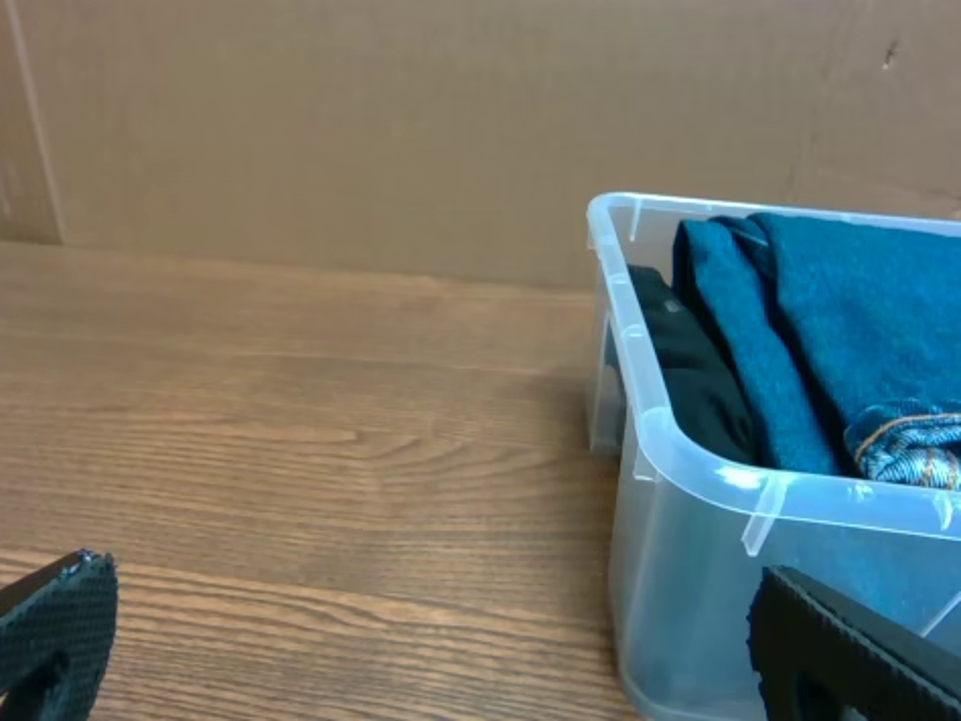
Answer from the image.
> Lateral offset, tool tip to the garment at column 899, row 333 (inches)? Tell me briefly.
I'd say 7.7 in right.
> Forward distance along the tool axis, fingertips to the garment at column 899, row 333 (inches)? Tell me briefly.
Still 7.1 in.
